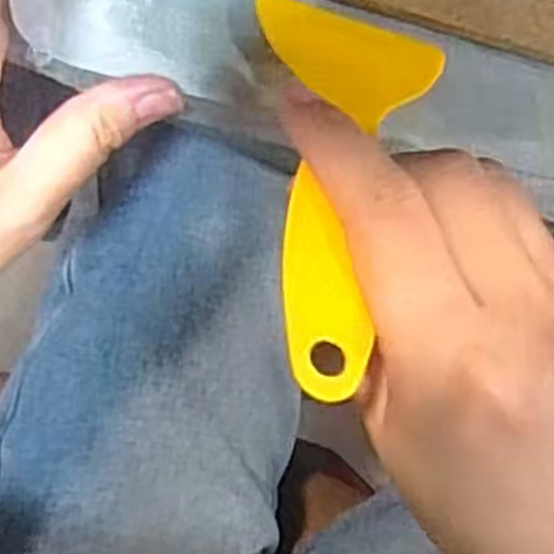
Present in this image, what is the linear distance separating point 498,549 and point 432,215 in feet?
0.287

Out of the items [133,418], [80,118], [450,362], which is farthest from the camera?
[133,418]

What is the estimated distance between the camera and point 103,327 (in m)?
0.427

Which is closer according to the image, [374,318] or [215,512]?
[374,318]

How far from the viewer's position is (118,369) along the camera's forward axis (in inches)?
16.66

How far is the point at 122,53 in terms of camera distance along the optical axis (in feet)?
0.809

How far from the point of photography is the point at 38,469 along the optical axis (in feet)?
1.444

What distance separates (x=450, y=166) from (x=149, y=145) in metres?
0.244

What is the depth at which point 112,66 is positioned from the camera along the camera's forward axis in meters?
0.247

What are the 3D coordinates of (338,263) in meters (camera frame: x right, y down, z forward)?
(0.014, -0.003, 0.201)

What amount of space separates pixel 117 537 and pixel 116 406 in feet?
0.215

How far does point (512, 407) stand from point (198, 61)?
0.429 feet

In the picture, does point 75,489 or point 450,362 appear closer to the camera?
point 450,362

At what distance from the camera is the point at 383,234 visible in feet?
0.631

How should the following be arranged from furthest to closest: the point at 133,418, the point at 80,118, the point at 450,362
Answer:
the point at 133,418, the point at 80,118, the point at 450,362

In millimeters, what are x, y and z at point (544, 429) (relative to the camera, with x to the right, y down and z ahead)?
(60, 34, 196)

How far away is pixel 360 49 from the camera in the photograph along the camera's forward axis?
245mm

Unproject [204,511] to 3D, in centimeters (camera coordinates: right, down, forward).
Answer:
(-3.7, 11.9, 44.8)

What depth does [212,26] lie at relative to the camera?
9.81 inches

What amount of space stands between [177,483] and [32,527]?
0.075 metres

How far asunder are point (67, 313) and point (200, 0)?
229mm

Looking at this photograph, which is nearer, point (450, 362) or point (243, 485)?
point (450, 362)

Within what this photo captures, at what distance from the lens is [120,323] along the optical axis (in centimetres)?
42.3
